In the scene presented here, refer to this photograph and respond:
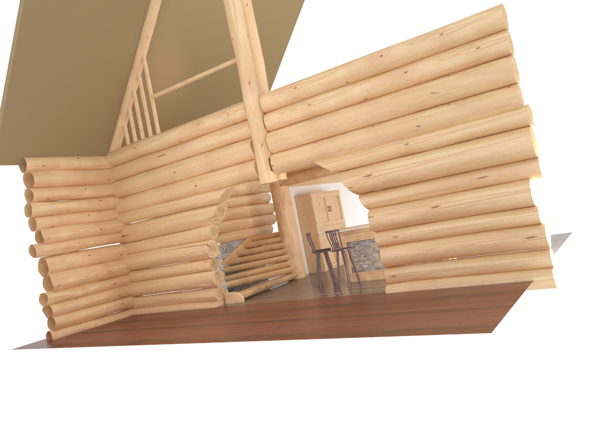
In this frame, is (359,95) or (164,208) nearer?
(359,95)

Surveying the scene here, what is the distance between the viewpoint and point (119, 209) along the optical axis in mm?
13927

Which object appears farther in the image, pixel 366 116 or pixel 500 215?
pixel 366 116

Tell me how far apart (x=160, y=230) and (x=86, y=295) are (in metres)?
2.45

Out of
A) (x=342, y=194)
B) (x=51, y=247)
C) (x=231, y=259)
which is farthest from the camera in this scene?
(x=342, y=194)

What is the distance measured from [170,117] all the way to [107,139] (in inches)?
83.0

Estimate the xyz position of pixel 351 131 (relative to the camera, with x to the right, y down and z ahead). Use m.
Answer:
(1.07, -1.77, 10.01)

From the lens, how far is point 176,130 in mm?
12490

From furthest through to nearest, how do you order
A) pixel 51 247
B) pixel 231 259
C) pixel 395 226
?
pixel 231 259, pixel 51 247, pixel 395 226

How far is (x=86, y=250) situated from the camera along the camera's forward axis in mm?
13284

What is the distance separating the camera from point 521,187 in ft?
27.4

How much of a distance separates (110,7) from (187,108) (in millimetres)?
4042

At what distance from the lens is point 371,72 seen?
9.65 meters

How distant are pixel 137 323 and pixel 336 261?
6480 mm

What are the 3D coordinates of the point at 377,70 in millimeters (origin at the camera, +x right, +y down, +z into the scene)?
(1499, -2830, 9597)

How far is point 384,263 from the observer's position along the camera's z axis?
32.2 feet

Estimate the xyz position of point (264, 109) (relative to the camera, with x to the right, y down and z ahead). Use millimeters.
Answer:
(-692, -2436, 11050)

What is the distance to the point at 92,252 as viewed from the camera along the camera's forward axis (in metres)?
13.3

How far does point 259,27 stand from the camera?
16.1 meters

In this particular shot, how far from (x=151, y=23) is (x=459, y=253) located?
30.4ft

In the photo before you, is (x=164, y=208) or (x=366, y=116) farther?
(x=164, y=208)

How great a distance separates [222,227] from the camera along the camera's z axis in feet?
48.0

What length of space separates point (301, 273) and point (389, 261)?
5.60 m
